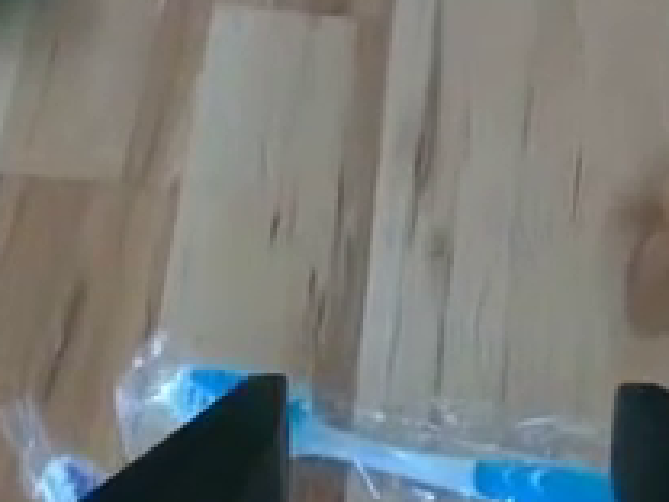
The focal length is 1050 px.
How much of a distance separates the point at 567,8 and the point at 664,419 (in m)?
0.18

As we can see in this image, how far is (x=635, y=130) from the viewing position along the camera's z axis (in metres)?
0.24

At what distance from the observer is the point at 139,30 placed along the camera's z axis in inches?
9.99

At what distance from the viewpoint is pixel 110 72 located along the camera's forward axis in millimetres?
249

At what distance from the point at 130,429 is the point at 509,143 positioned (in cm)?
10.7

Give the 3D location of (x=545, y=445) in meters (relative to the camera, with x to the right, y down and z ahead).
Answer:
(0.044, 0.041, 0.216)

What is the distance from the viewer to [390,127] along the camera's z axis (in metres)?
0.24

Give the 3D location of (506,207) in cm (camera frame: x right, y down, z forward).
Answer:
(3.9, -1.0, 23.6)

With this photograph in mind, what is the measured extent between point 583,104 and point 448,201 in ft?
0.14

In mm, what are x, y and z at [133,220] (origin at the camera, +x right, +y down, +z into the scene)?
(-45, -7, 235)

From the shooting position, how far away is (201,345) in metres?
0.22

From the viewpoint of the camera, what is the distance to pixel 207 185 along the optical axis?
238 mm

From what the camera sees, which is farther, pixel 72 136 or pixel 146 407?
pixel 72 136

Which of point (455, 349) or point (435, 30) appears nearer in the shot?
point (455, 349)

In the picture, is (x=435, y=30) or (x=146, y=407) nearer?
(x=146, y=407)

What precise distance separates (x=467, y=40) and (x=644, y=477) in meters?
0.17

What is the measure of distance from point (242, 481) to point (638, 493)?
0.04m

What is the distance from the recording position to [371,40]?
252mm

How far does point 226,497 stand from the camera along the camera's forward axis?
78mm

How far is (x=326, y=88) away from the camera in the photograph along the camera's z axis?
0.25 metres

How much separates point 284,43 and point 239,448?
0.18 metres
